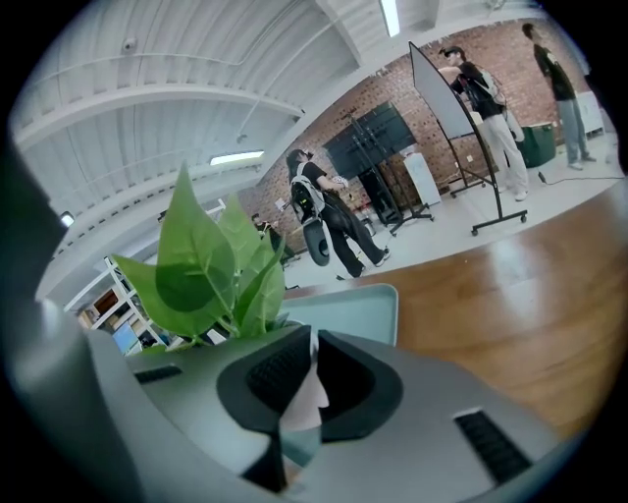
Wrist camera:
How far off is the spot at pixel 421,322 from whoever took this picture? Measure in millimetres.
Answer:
~142 millimetres
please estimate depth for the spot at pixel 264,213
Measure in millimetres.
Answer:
~4448 millimetres
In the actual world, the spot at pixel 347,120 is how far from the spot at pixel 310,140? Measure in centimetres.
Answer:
~88.4 centimetres
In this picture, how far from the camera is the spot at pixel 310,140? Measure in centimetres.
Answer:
~273.2 centimetres
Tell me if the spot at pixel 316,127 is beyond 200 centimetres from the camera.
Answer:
yes
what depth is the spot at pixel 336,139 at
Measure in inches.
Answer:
~74.8 inches
